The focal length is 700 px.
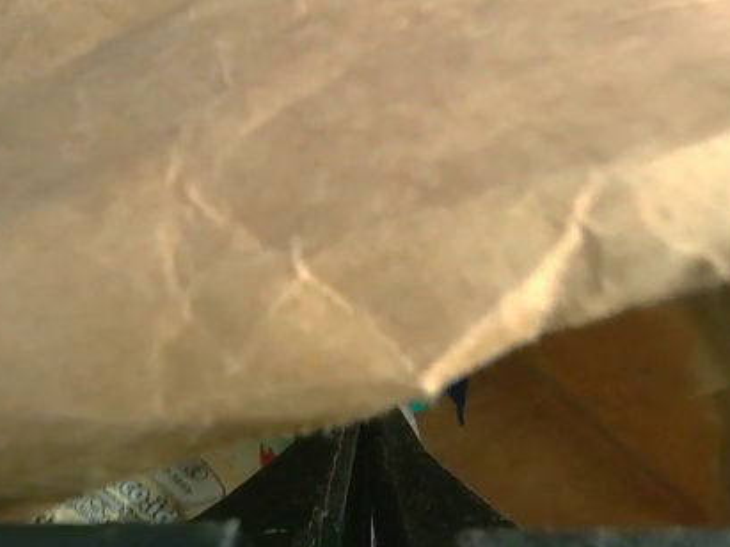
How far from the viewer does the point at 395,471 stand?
93 millimetres

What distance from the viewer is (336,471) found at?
0.09 metres

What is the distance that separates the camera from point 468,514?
0.261 feet

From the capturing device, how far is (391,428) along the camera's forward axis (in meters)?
0.11

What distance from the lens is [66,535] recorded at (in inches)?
1.32

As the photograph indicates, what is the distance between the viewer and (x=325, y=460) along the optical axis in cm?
9.7

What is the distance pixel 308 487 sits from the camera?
88 millimetres
